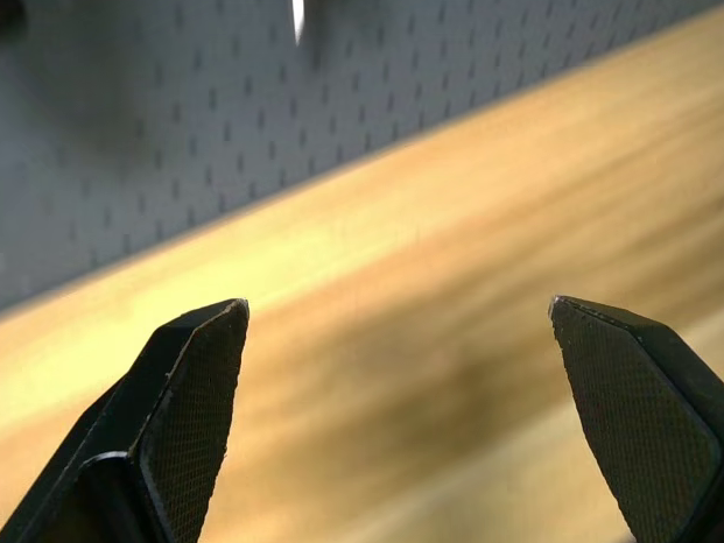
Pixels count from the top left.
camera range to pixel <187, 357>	7 centimetres.
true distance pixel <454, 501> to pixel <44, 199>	31 centimetres.
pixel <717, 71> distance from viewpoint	36 centimetres.
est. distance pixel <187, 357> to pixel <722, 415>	8 centimetres.
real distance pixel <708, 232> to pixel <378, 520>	23 centimetres.
